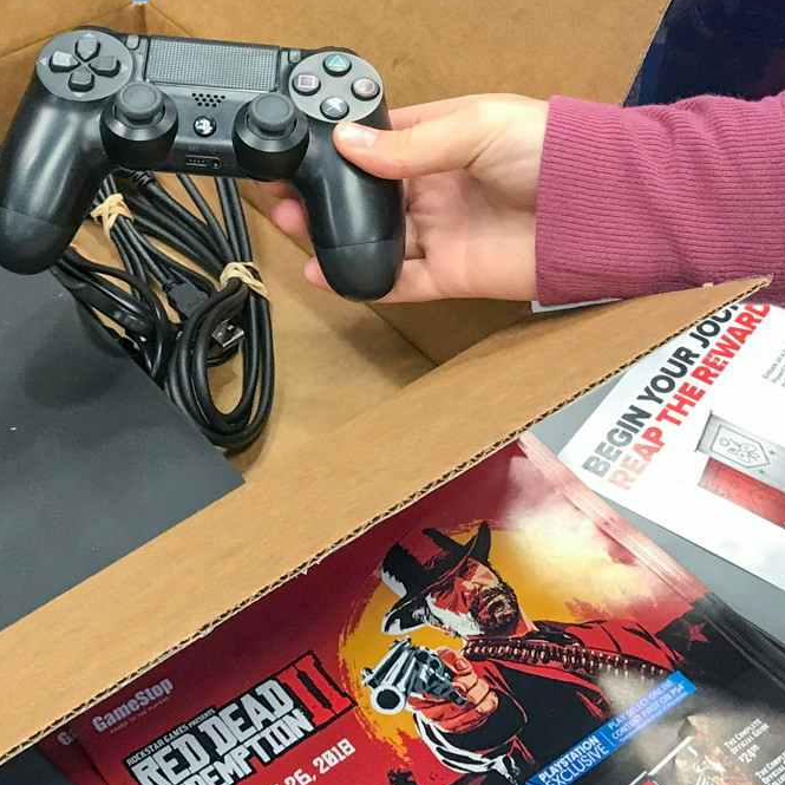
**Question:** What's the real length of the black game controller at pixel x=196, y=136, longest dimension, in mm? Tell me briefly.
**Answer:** Estimated 146 millimetres.

